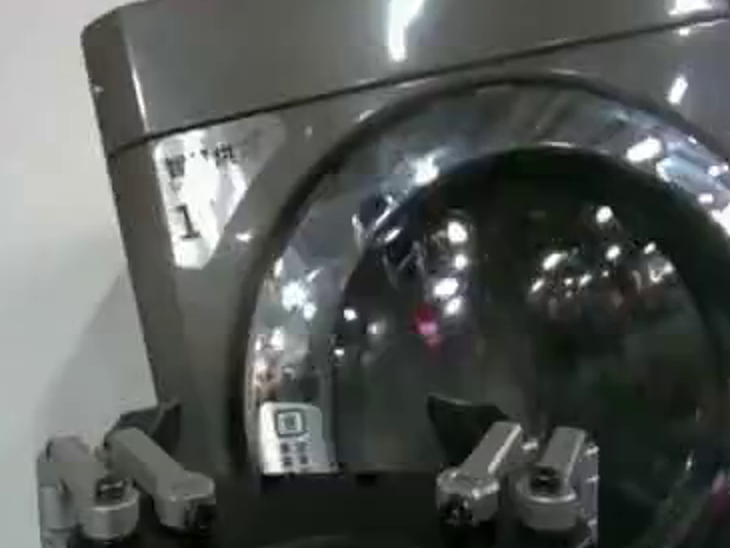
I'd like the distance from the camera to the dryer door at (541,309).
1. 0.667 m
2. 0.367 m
1
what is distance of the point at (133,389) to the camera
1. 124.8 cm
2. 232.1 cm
1
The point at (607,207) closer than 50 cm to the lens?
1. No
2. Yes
1
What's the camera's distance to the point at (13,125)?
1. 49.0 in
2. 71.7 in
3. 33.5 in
1
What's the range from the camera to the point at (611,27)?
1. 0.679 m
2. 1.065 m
1
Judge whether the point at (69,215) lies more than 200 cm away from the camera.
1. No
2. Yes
1
